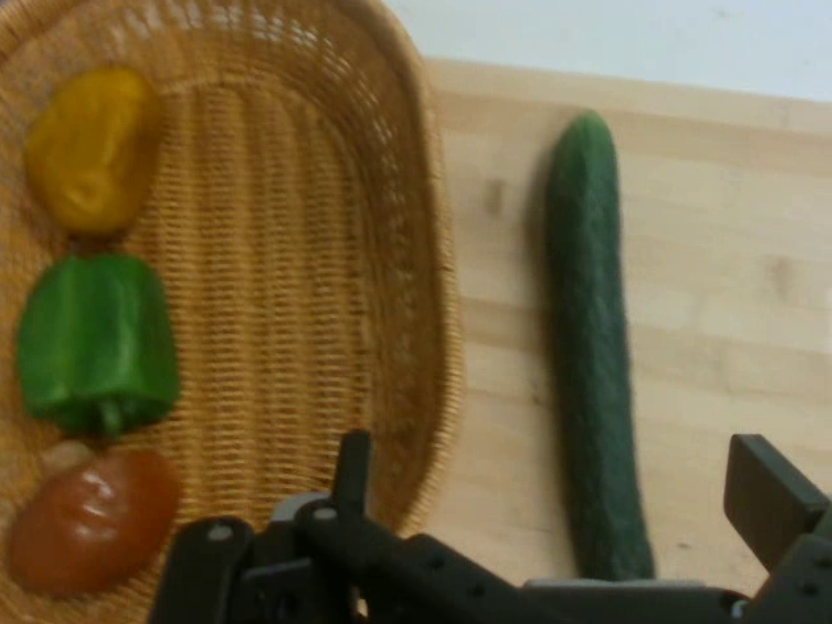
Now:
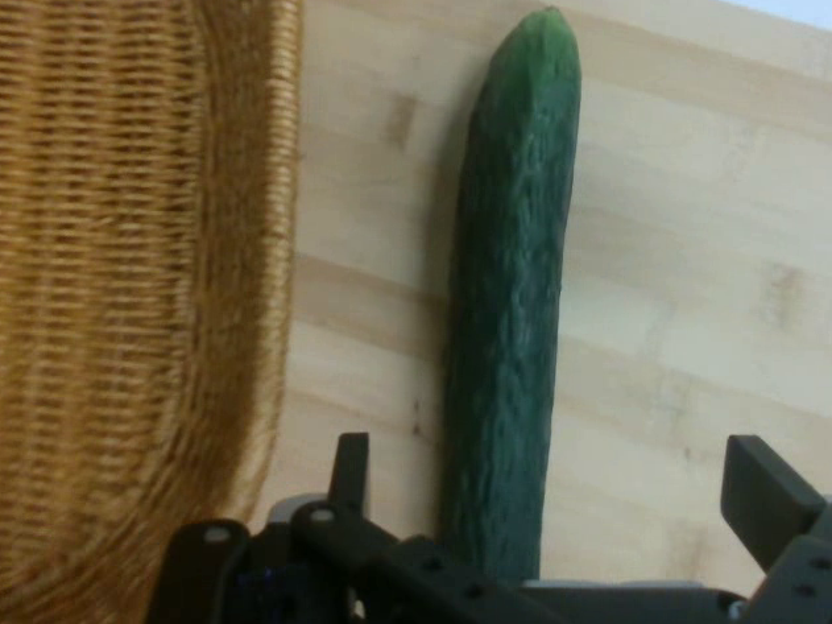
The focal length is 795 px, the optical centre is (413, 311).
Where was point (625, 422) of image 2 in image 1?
[684, 378]
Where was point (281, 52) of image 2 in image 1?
[434, 162]
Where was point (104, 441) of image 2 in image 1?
[327, 430]
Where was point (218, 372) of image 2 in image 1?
[400, 375]
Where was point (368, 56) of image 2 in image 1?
[466, 157]
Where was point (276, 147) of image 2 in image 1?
[439, 217]
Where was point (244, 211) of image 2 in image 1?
[404, 267]
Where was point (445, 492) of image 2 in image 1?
[566, 437]
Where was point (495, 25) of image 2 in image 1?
[549, 126]
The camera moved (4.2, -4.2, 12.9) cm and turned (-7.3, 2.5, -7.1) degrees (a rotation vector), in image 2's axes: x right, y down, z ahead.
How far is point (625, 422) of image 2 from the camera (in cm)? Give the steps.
Same point in image 1: (684, 378)
Lens distortion: small
With the camera's turn undone = (684, 378) rotated by (7.3, -2.5, 7.1) degrees = (641, 307)
Parallax in y = 307 - 422 = -115 px
Pixels from centre = 307 - 311 = -4 px
Depth = (focal length × move down - pixels from centre × move ahead) / parallax = (795 × (-4.2) - (-4) × 12.9) / (-115) = (-3339 - (-51.6)) / (-115) = -3287.4 / (-115) = 28.6 cm
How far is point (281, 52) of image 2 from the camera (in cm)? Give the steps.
Same point in image 1: (434, 162)
Lens distortion: small
With the camera's turn undone = (434, 162) rotated by (7.3, -2.5, 7.1) degrees = (425, 56)
Parallax in x = 425 - 281 = 144 px
Pixels from centre = 425 - 413 = 12 px
Depth = (focal length × move right - pixels from centre × move ahead) / parallax = (795 × 4.2 - 12 × 12.9) / 144 = (3339 - 154.8) / 144 = 3184.2 / 144 = 22.1 cm
